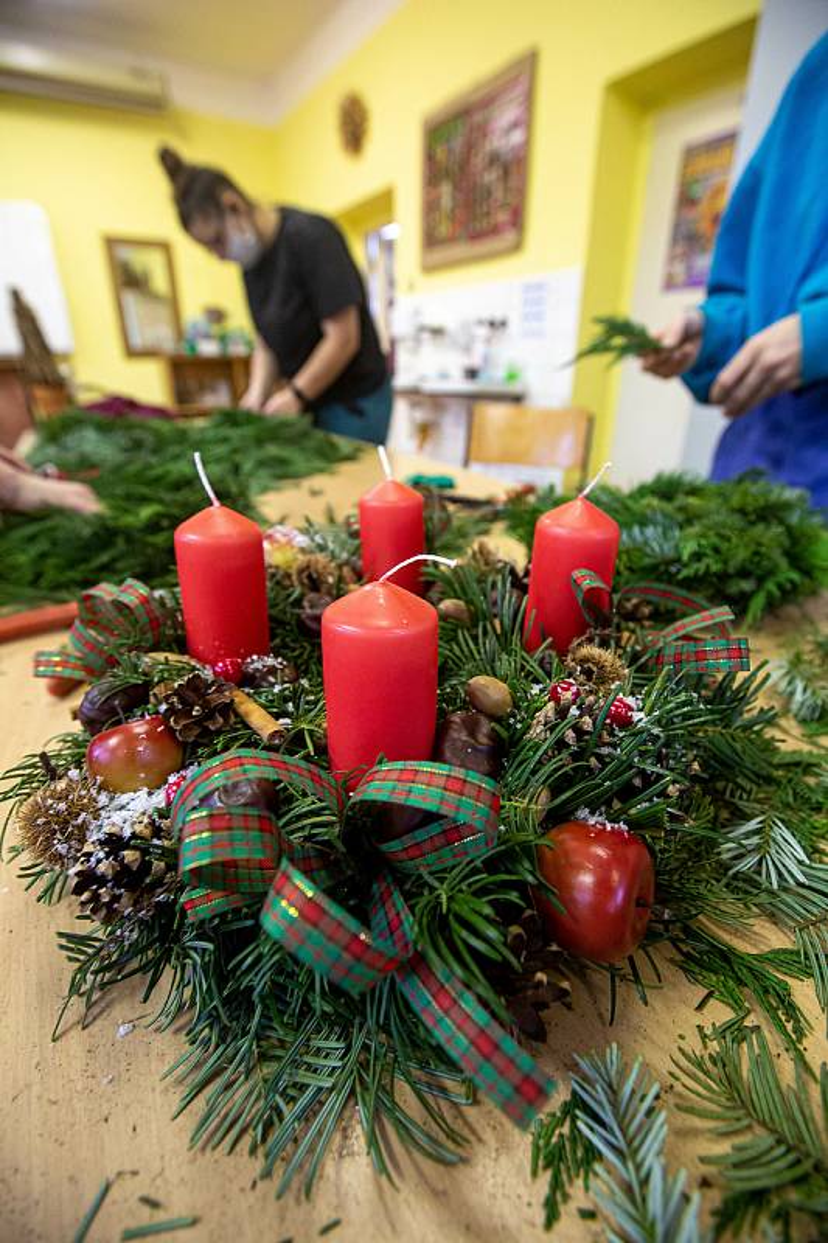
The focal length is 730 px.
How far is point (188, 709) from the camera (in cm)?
33.4
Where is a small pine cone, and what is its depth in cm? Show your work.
Pixel: (125, 870)
Edges: (81, 901), (171, 838)
Size in the image = √((171 - 81)² + (901 - 838)²) = 110 px
True size ≈ 4.3 cm
Depth = focal length · true size / size in the image = 730 · 4.3 / 110 = 28.5 cm
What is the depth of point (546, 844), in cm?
27.5
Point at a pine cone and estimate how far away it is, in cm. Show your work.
Pixel: (533, 978)
Edges: (530, 909), (536, 1040)
Size in the image = √((536 - 530)² + (1040 - 909)²) = 131 px
True size ≈ 4.8 cm
Depth = focal length · true size / size in the image = 730 · 4.8 / 131 = 26.7 cm
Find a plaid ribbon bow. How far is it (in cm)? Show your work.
Pixel: (327, 926)
Edges: (202, 765), (550, 1082)
Size in the image = √((550 - 202)² + (1082 - 765)²) = 471 px
True size ≈ 16.4 cm
Depth = focal length · true size / size in the image = 730 · 16.4 / 471 = 25.4 cm
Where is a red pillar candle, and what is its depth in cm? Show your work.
Pixel: (379, 676)
Edges: (373, 763), (382, 583)
Size in the image = √((382 - 373)² + (763 - 583)²) = 180 px
True size ≈ 7.3 cm
Depth = focal length · true size / size in the image = 730 · 7.3 / 180 = 29.6 cm
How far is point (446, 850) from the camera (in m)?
0.274
